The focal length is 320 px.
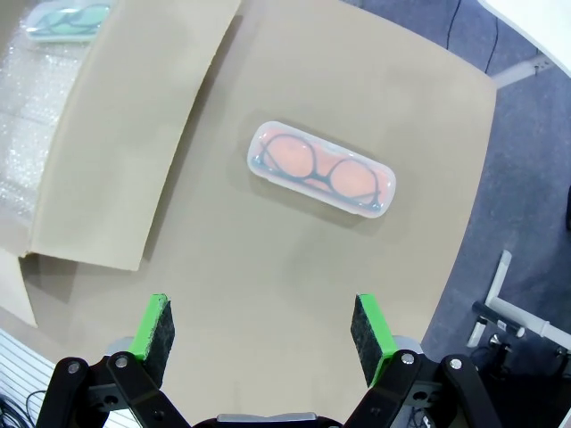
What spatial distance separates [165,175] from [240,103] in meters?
0.115

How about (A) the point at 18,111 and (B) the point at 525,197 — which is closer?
(A) the point at 18,111

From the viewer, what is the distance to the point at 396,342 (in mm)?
107

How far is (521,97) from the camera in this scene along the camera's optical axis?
1.244 m

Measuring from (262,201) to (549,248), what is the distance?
172.0 cm

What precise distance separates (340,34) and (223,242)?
286 millimetres

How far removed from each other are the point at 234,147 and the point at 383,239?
199mm

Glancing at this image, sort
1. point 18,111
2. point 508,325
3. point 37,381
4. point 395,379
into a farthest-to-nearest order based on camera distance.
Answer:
point 508,325
point 37,381
point 18,111
point 395,379

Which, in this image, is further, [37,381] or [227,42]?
[37,381]

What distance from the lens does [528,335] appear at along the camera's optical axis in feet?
4.232

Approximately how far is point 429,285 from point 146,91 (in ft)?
1.284

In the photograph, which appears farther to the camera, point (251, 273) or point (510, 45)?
point (510, 45)

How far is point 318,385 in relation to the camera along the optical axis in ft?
1.228

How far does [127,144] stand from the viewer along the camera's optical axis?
0.940 feet

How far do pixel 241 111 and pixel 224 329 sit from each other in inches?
9.97

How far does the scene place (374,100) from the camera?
35.1 centimetres

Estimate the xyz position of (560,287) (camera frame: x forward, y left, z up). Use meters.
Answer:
(1.324, -1.565, -0.384)

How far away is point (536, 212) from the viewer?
1285 mm

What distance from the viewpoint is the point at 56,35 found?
29.2cm

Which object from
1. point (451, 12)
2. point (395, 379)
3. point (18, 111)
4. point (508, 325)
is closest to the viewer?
point (395, 379)

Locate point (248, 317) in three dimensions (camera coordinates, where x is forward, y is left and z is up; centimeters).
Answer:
(36.3, 4.4, -11.4)

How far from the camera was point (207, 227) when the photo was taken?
353 mm

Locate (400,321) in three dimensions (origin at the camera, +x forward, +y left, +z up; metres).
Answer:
(0.373, -0.143, -0.127)
